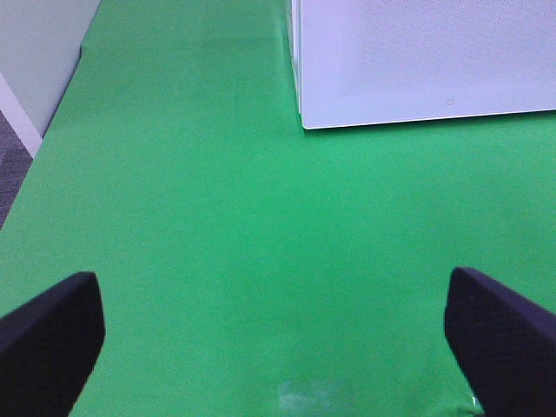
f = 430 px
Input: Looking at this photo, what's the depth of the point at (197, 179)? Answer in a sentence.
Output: The distance from the camera to the point at (197, 179) is 513 millimetres.
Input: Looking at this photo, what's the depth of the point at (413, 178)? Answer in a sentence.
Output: The distance from the camera to the point at (413, 178) is 490 millimetres.
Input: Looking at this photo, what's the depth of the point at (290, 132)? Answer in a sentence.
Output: The distance from the camera to the point at (290, 132) is 558 millimetres.
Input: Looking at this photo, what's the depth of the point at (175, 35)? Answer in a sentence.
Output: The distance from the camera to the point at (175, 35) is 754 millimetres.
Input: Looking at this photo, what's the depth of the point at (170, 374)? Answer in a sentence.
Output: The distance from the camera to the point at (170, 374) is 357 millimetres.
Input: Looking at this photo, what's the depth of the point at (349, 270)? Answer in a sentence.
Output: The distance from the camera to the point at (349, 270) is 413 millimetres.
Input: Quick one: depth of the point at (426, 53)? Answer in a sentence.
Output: In this image, the depth of the point at (426, 53) is roughly 475 millimetres.
